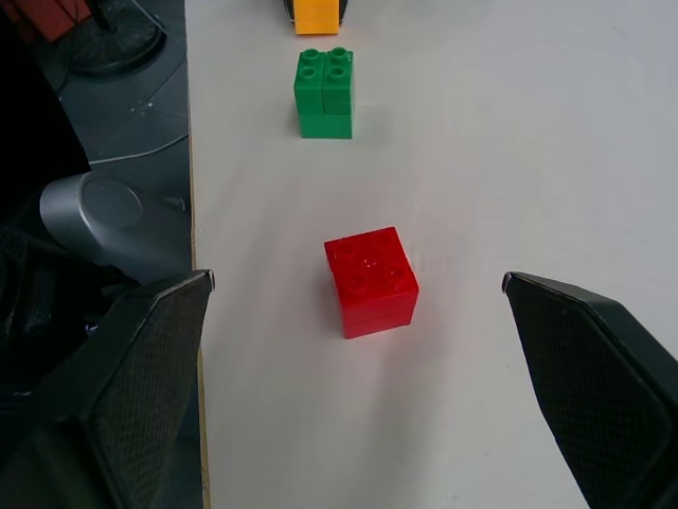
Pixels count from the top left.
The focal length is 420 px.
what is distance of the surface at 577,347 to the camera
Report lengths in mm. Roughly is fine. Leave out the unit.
73
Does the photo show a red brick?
yes
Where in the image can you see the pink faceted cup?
no pink faceted cup in view
